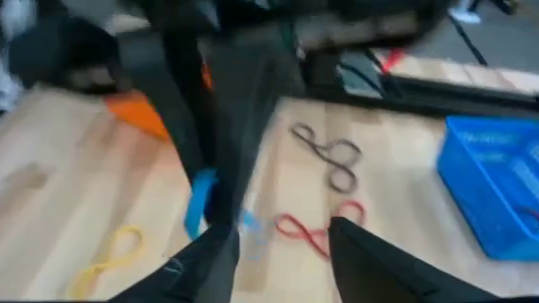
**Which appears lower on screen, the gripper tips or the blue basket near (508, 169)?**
The gripper tips are lower in the shot.

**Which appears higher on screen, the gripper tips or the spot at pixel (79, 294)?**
The gripper tips are higher in the image.

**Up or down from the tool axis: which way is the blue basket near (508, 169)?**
You'd move down.

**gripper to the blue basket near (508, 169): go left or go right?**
Going by the photo, right.

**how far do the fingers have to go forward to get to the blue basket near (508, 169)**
I'd say 26.0 cm.

